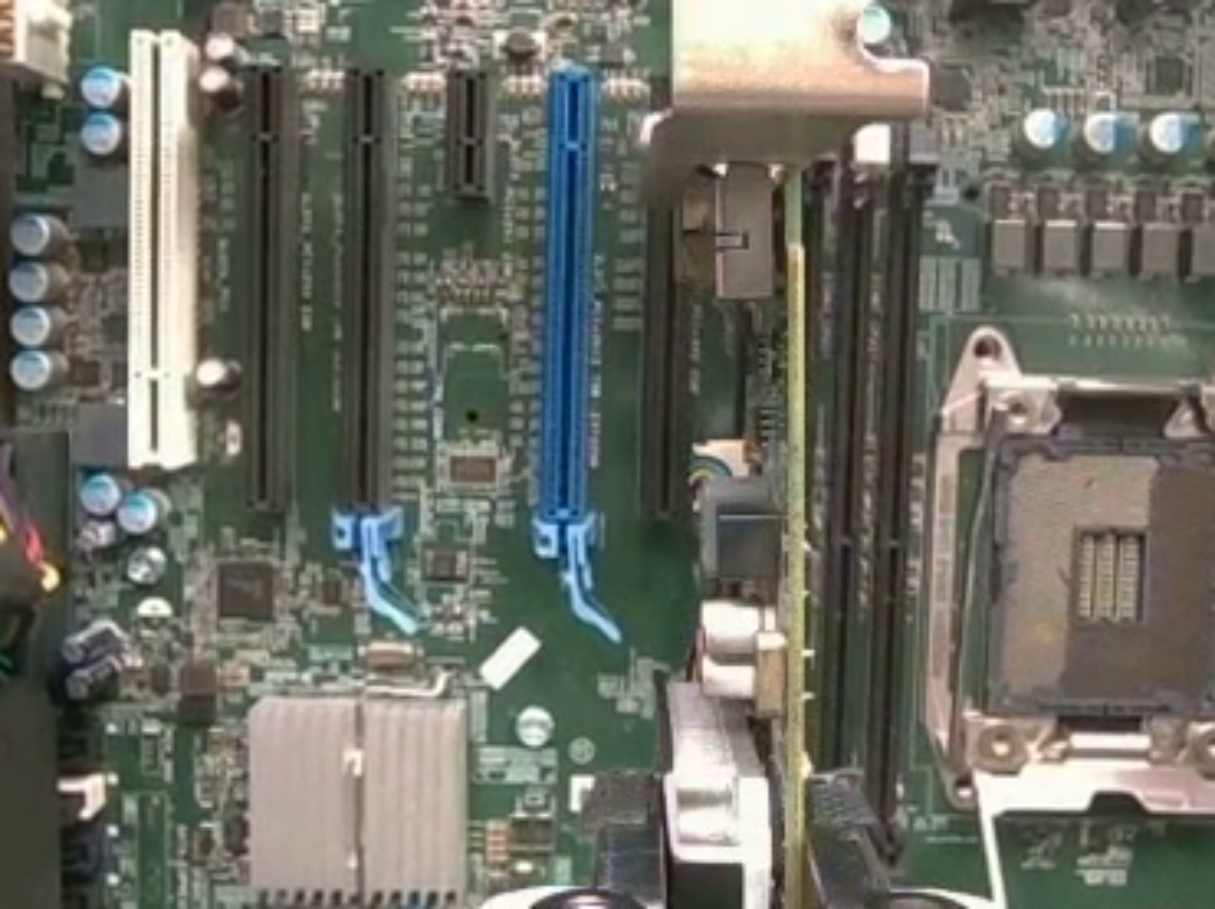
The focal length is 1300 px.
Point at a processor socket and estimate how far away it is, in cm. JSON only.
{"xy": [1098, 572], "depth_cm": 27.6}
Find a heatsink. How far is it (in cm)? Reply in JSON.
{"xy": [353, 792], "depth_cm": 26.8}
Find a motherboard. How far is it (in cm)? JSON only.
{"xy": [441, 507], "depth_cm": 27.3}
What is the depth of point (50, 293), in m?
0.263
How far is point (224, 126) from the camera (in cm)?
26.7
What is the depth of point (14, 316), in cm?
26.1
